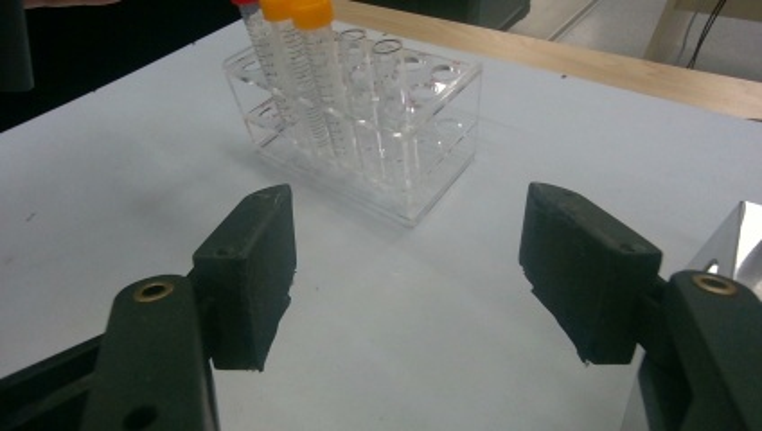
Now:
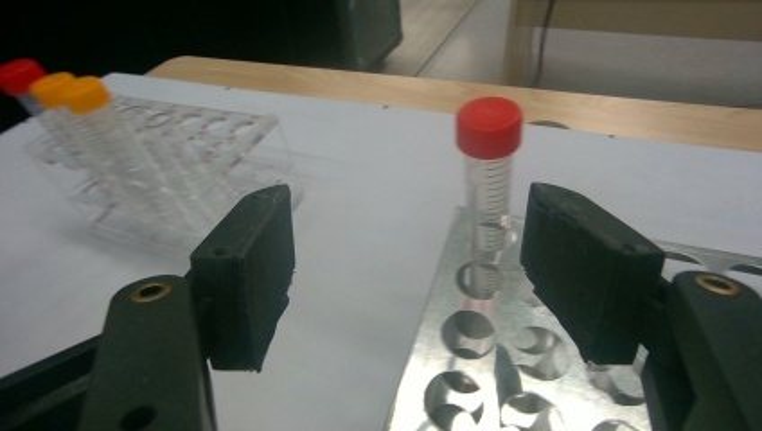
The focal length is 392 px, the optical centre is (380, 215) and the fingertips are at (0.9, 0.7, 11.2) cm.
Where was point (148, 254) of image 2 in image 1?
[310, 188]
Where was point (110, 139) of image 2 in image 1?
[319, 61]
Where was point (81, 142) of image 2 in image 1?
[282, 63]
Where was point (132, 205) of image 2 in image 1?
[306, 136]
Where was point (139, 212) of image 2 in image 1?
[310, 145]
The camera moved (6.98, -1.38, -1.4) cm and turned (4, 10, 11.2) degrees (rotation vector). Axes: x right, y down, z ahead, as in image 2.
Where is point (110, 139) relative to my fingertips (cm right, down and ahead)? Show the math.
In image 1: (319, 61)
Lens distortion: small
Without the rotation = (319, 61) rotated by (-4, -10, -11.2) degrees = (222, 107)
Disparity in x = 222 - 110 = 112 px
Pixels from centre = 222 - 380 = -158 px
Depth = (focal length * move right - pixels from centre * move ahead) / disparity = (392 * 6.98 - (-158) * (-1.4)) / 112 = (2736.16 - 221.2) / 112 = 2514.96 / 112 = 22.5 cm
Right of the camera ≈ -15.7 cm
Down from the camera ≈ -4.4 cm
From the fingertips = (right, down, depth) - fingertips = (-15.7, -4.4, 22.5) - (0.9, 0.7, 11.2) = (-16.6, -5.1, 11.3) cm
If I closed now, would that point be between the fingertips? no
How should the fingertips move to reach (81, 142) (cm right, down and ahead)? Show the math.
In image 1: (282, 63)
Lens distortion: small
Without the rotation = (282, 63) rotated by (-4, -10, -11.2) degrees = (182, 114)
Disparity in x = 182 - 81 = 101 px
Pixels from centre = 182 - 380 = -198 px
Depth = (focal length * move right - pixels from centre * move ahead) / disparity = (392 * 6.98 - (-198) * (-1.4)) / 101 = (2736.16 - 277.2) / 101 = 2458.96 / 101 = 24.3 cm
Right of the camera ≈ -18.7 cm
Down from the camera ≈ -4.6 cm
From the fingertips = (right, down, depth) - fingertips = (-18.7, -4.6, 24.3) - (0.9, 0.7, 11.2) = (-19.6, -5.3, 13.1) cm
If I closed now, would that point be between the fingertips? no
